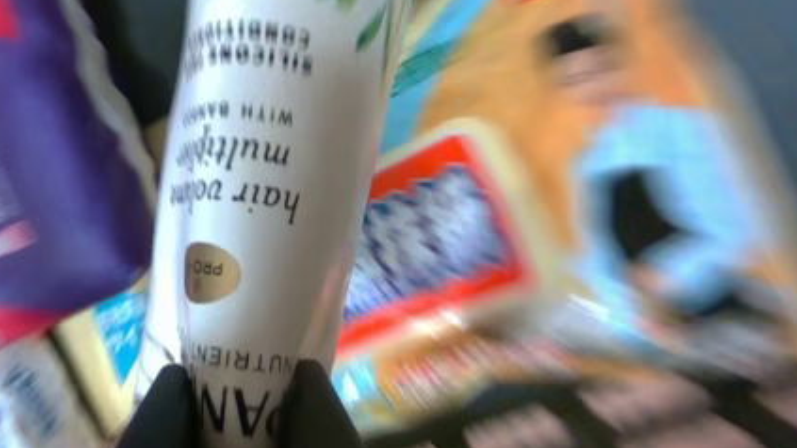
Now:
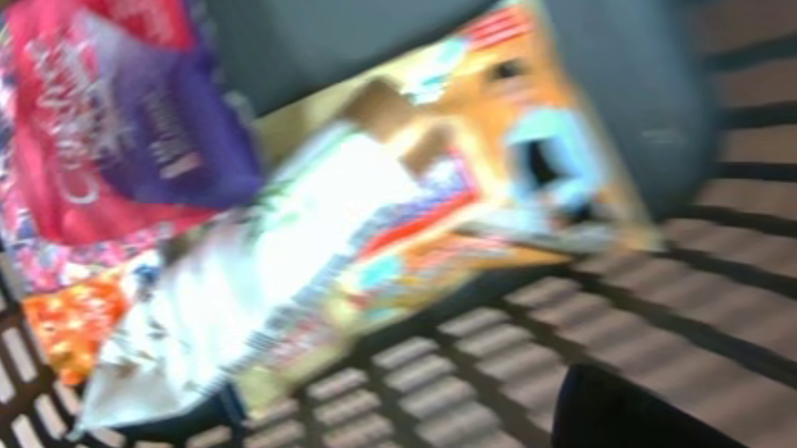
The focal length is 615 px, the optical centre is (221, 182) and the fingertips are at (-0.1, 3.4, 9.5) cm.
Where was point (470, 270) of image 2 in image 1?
[496, 386]
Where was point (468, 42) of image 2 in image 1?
out of view
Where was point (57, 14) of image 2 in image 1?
out of view
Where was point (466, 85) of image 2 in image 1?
[505, 66]
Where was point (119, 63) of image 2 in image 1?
out of view
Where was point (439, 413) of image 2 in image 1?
out of view
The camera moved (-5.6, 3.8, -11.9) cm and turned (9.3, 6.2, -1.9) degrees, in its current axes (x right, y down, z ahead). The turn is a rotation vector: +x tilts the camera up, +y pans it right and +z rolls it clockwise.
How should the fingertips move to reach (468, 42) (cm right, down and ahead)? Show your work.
Same point in image 1: out of view, so can't triangulate
Depth by eye ≈ 29.4 cm
Right of the camera = (x - centre x) × depth / focal length = (468 - 221) × 29.4 / 615 = 11.8 cm
Down from the camera = (y - centre y) × depth / focal length = (42 - 182) × 29.4 / 615 = -6.7 cm
From the fingertips = (right, down, depth) - fingertips = (11.8, -6.7, 29.4) - (-0.1, 3.4, 9.5) = (11.9, -10.1, 19.9) cm
Between the fingers? no
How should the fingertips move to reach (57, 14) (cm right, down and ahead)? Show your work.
Same point in image 1: out of view, so can't triangulate
Depth by eye ≈ 26.8 cm
Right of the camera = (x - centre x) × depth / focal length = (57 - 221) × 26.8 / 615 = -7.1 cm
Down from the camera = (y - centre y) × depth / focal length = (14 - 182) × 26.8 / 615 = -7.3 cm
From the fingertips = (right, down, depth) - fingertips = (-7.1, -7.3, 26.8) - (-0.1, 3.4, 9.5) = (-7.0, -10.7, 17.3) cm
Between the fingers? no
